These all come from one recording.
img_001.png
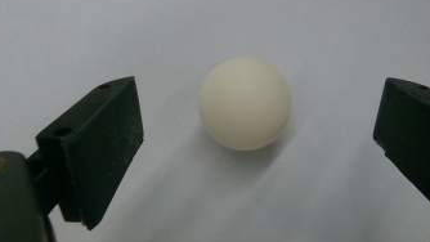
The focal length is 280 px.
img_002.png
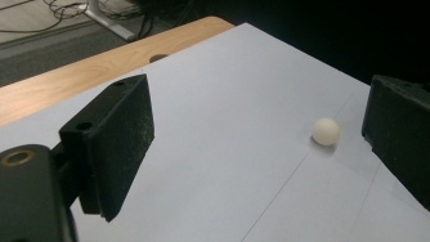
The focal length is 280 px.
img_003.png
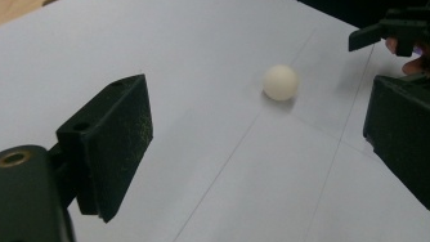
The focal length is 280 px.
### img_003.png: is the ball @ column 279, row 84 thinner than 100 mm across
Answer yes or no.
yes

